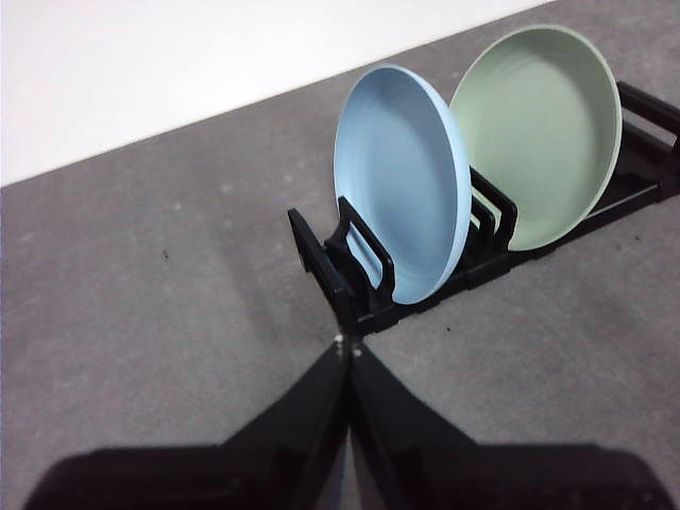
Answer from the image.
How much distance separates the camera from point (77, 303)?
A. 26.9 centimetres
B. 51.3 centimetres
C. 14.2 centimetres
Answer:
B
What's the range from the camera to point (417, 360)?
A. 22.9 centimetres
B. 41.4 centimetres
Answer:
B
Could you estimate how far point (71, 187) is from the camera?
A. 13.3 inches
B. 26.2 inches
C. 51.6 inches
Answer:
B
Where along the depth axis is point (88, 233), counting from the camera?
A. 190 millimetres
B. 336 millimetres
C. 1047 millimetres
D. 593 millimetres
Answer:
D
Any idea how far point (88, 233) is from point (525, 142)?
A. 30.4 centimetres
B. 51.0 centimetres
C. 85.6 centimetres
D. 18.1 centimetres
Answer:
B
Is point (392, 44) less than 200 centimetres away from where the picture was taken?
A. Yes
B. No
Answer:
A
